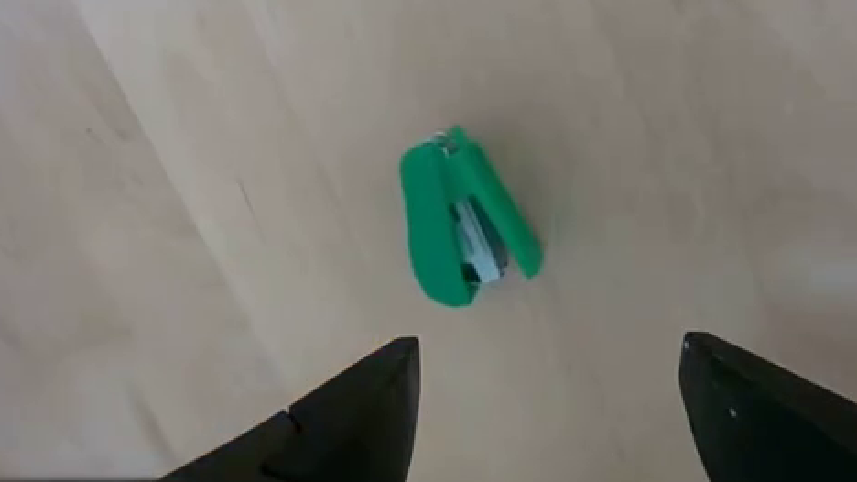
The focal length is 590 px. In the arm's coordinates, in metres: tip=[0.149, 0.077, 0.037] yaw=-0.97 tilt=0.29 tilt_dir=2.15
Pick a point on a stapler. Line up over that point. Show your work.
Stapler: at (471, 231)
Going straight down, the gripper lands at: (583, 276)
Offset right in the image ≈ -0.024 m
Offset up in the image ≈ 0.014 m
Image right, in the arm's axes = (cos(yaw), sin(yaw)) = (cos(-0.97), sin(-0.97)) = (0.565, -0.825)
Image up, in the arm's axes = (-sin(yaw), cos(yaw)) = (0.825, 0.565)
Move = offset right × image right + offset up × image up = -0.024 × (0.565, -0.825) + 0.014 × (0.825, 0.565) = (-0.002, 0.028) m
Target = tip + move = (0.149, 0.077) + (-0.002, 0.028) = (0.147, 0.105) m
Length of the move = √((-0.002)² + 0.028²) = 0.028 m
Lined up before the move (within 0.02 m)? 0.028 ≥ 0.02, so no
